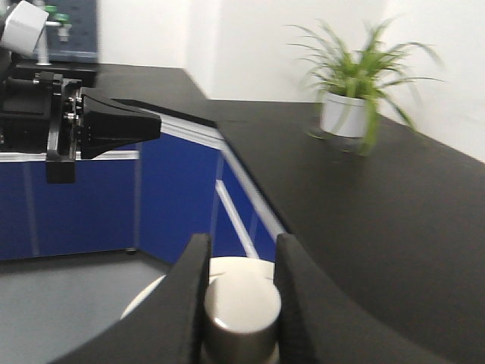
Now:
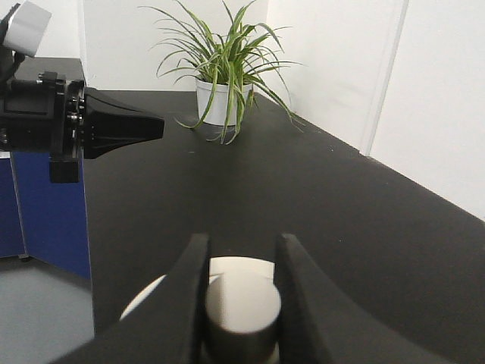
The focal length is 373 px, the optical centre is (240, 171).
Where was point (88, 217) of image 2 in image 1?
[286, 219]
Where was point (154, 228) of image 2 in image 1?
[349, 233]
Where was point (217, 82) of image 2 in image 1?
[348, 95]
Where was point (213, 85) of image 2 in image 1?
[344, 98]
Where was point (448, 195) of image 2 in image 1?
out of view
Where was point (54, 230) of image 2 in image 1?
[173, 226]
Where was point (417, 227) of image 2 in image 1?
out of view
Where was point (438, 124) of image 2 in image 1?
out of view
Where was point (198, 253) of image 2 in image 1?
on the gripper
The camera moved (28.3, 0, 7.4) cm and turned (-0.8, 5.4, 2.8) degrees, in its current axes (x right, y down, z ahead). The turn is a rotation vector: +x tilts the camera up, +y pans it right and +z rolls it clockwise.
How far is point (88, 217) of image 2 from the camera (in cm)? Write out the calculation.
In image 1: (286, 219)
Lens distortion: small
With the camera's turn undone = (286, 219) rotated by (0.8, -5.4, -2.8) degrees = (253, 212)
Parallax in x = 253 - 88 = 165 px
Pixels from centre = 253 - 240 = 13 px
Depth = (focal length · move right - pixels from centre · move ahead) / parallax = (373 · 28.3 - 13 · 7.4) / 165 = (10555.9 - 96.2) / 165 = 10459.7 / 165 = 63.4 cm
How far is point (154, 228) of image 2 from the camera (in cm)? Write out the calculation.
In image 1: (349, 233)
Lens distortion: small
With the camera's turn undone = (349, 233) rotated by (0.8, -5.4, -2.8) degrees = (314, 222)
Parallax in x = 314 - 154 = 160 px
Pixels from centre = 314 - 240 = 74 px
Depth = (focal length · move right - pixels from centre · move ahead) / parallax = (373 · 28.3 - 74 · 7.4) / 160 = (10555.9 - 547.6) / 160 = 10008.3 / 160 = 62.6 cm
